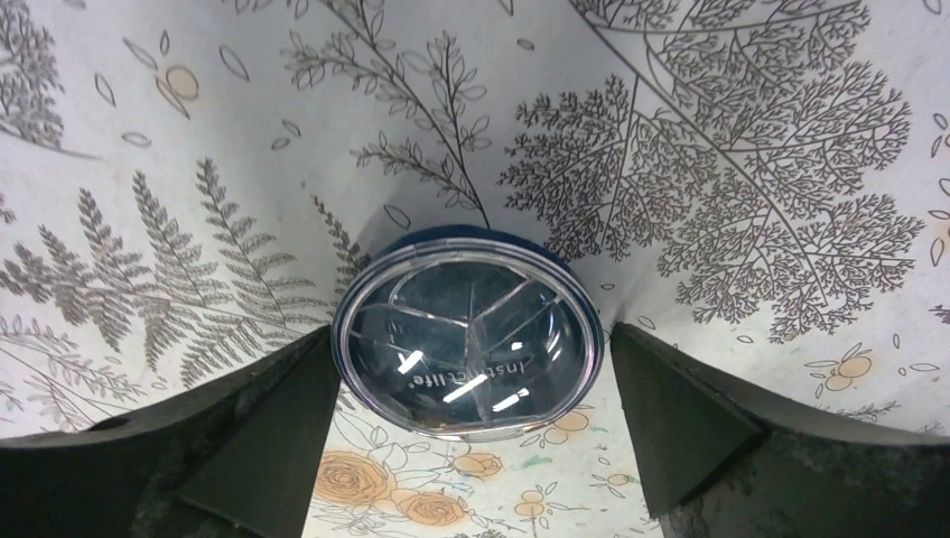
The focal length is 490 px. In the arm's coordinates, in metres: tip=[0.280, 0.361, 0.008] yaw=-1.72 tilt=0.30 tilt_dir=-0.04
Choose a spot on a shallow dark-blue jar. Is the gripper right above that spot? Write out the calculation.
Shallow dark-blue jar: pixel (468, 337)
Going straight down, the gripper lands at: (477, 334)
Error right in the picture ≈ -0.002 m
Error up in the picture ≈ 0.006 m
Picture right, in the arm's axes = (cos(yaw), sin(yaw)) = (cos(-1.72), sin(-1.72)) = (-0.149, -0.989)
Picture up, in the arm's axes = (-sin(yaw), cos(yaw)) = (0.989, -0.149)
Move = error right × picture right + error up × picture up = -0.002 × (-0.149, -0.989) + 0.006 × (0.989, -0.149) = (0.006, 0.001) m
New position = tip + move = (0.280, 0.361) + (0.006, 0.001) = (0.286, 0.362) m
Distance to move = √(0.006² + 0.001²) = 0.006 m
Lined up (within 0.02 m)? 0.006 < 0.02, so yes
